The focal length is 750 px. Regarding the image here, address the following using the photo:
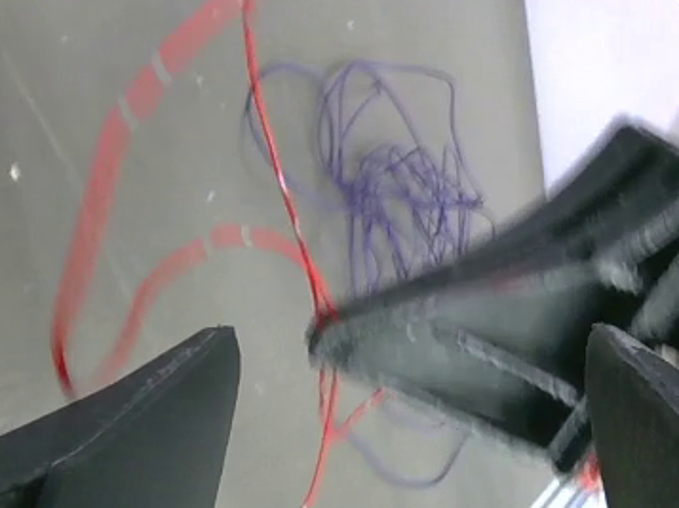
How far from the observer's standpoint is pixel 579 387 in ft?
0.70

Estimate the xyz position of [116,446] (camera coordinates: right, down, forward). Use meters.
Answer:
(-0.027, 0.023, 0.093)

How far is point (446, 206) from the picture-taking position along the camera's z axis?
632 millimetres

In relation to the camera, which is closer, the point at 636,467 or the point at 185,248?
the point at 636,467

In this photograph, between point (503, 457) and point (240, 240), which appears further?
point (503, 457)

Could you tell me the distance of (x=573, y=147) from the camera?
0.81m

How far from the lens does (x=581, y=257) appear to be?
202 mm

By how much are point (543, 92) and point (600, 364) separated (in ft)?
2.38

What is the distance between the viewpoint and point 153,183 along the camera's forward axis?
0.40 m

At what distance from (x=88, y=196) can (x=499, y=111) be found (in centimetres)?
45.6

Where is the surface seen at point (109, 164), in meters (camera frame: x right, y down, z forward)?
(-0.114, -0.045, 0.380)

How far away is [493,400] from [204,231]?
9.67 inches

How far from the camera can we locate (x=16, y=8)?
0.34 meters

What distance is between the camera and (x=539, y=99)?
0.81 m

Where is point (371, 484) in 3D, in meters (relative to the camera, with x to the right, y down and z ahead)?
(0.024, 0.168, 0.543)

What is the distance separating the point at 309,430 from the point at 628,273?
0.33 m

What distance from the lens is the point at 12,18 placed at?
0.34m

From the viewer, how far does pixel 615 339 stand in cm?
12.9

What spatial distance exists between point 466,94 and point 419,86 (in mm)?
82

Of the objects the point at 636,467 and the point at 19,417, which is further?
the point at 19,417

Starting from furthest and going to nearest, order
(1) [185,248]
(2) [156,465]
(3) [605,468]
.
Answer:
1. (1) [185,248]
2. (3) [605,468]
3. (2) [156,465]

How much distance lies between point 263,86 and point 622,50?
46.2cm

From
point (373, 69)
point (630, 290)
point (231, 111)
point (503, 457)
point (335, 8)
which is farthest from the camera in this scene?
point (503, 457)
